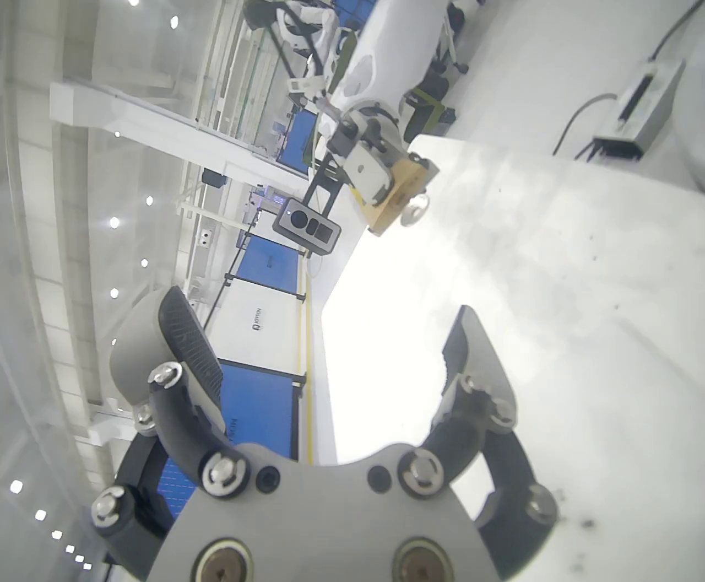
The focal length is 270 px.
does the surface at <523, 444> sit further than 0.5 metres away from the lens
No
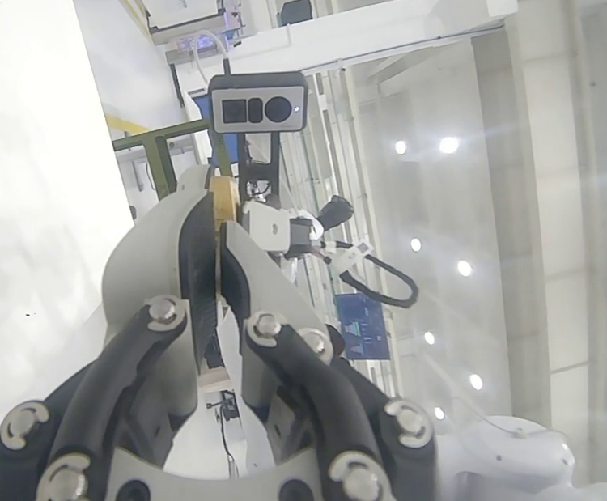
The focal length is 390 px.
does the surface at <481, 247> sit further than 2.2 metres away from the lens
Yes
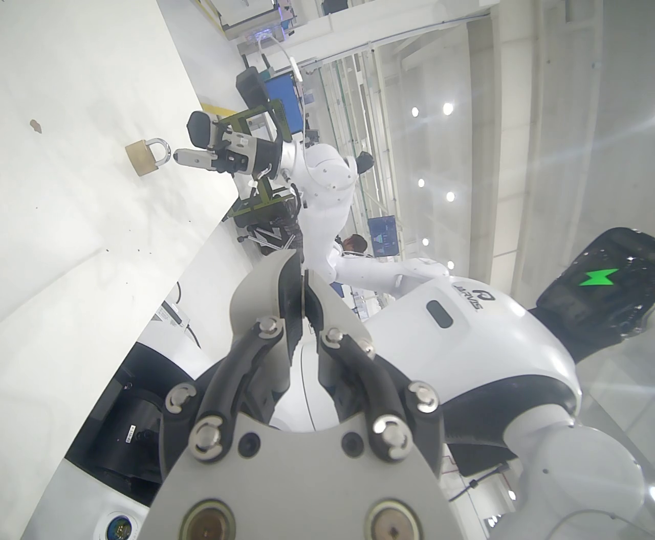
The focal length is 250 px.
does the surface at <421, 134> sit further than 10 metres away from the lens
No
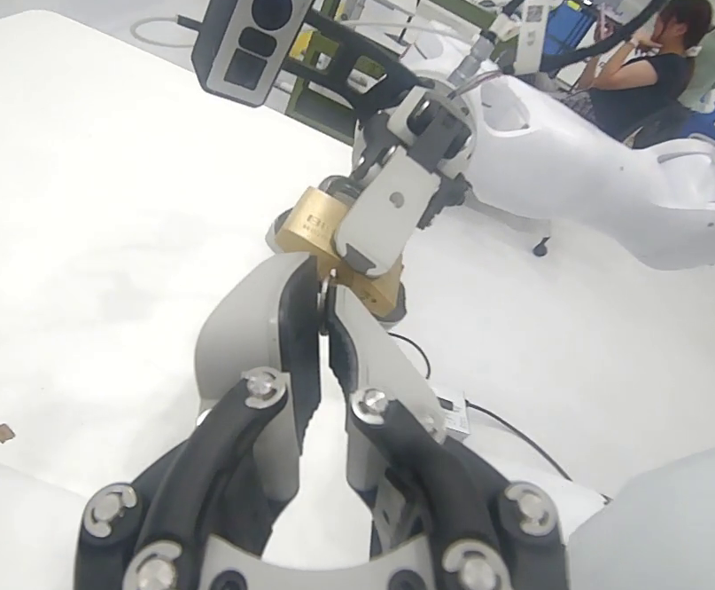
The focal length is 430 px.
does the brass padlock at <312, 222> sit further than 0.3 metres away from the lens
No
